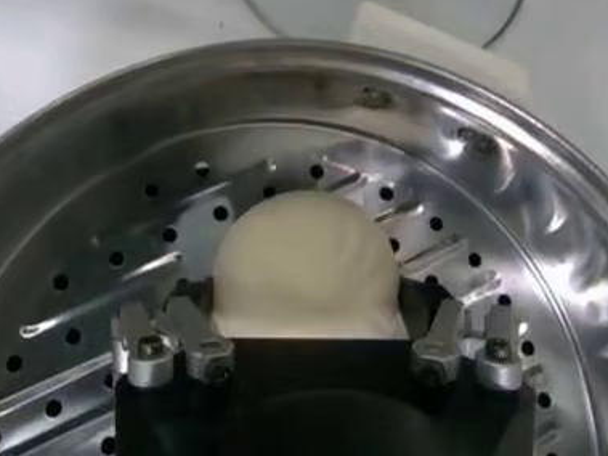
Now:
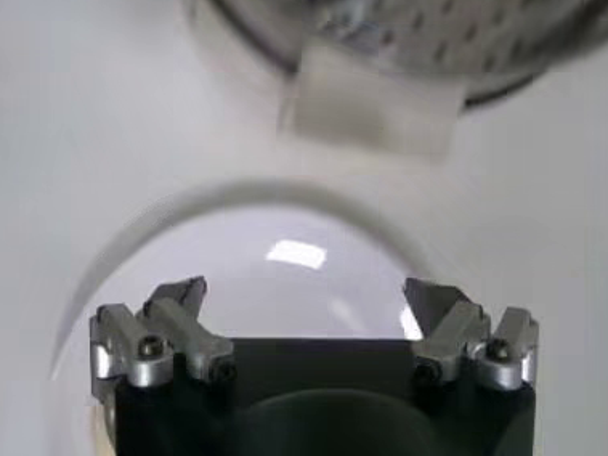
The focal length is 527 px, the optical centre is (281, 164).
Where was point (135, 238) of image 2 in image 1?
out of view
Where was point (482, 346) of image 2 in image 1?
on the gripper
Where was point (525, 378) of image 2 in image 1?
on the gripper
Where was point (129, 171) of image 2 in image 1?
out of view
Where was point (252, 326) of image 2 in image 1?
out of view
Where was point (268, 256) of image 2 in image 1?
out of view
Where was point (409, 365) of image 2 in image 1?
on the gripper
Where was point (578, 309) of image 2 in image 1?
out of view
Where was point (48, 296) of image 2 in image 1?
out of view
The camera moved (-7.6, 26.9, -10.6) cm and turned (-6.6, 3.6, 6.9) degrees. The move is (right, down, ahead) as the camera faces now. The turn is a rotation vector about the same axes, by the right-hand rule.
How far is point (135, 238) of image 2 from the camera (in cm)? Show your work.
In image 1: out of view, so can't triangulate
Depth by eye ~ 41.9 cm
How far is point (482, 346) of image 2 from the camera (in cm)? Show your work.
In image 1: it moves with the camera, so can't triangulate
Depth by eye ~ 16.1 cm
